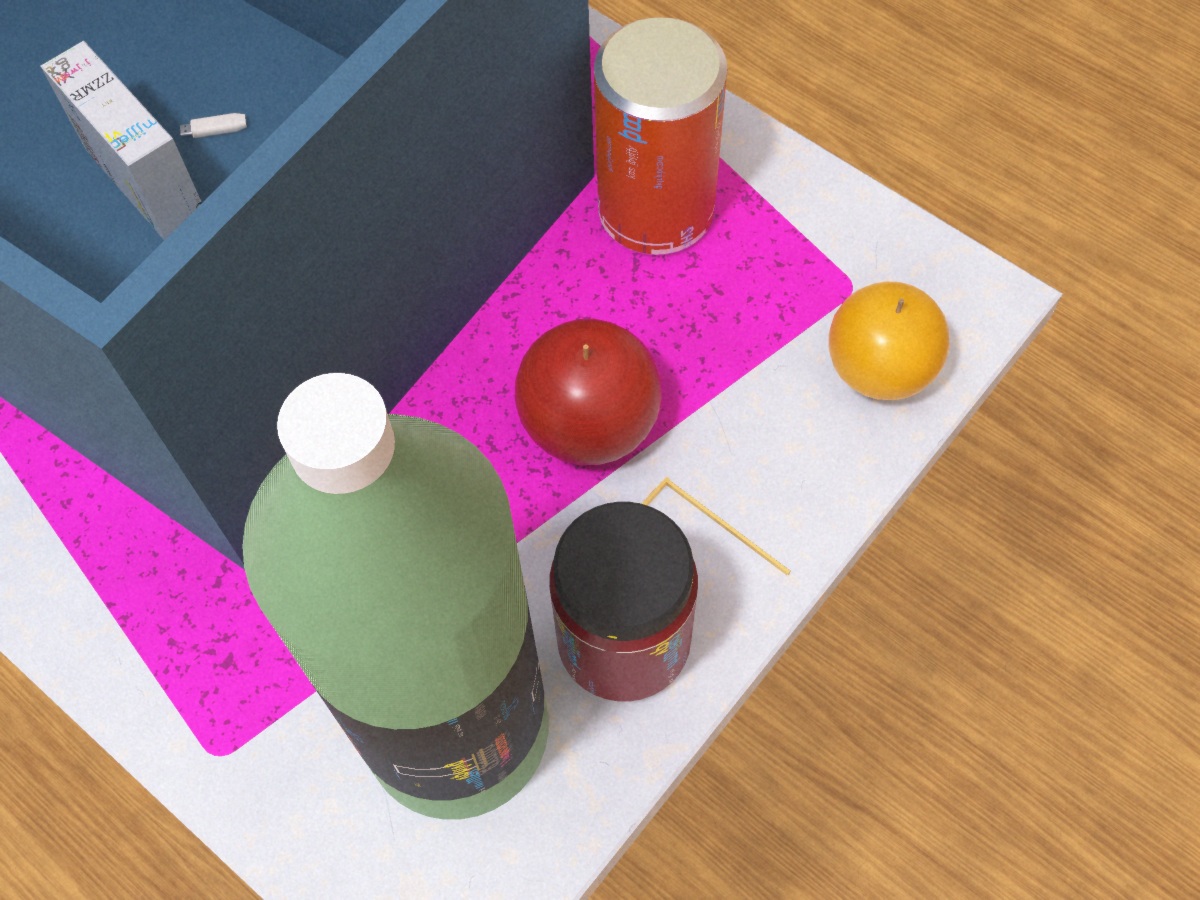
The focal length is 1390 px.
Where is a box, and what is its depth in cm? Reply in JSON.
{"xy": [123, 138], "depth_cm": 72.7}
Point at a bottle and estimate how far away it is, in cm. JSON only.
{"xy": [401, 596], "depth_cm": 42.0}
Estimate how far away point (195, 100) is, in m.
0.831
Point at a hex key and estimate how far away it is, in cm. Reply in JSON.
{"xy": [716, 520], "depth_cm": 70.3}
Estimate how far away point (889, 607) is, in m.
1.581
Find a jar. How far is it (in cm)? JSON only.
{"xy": [623, 600], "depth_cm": 58.2}
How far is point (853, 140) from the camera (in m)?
1.881
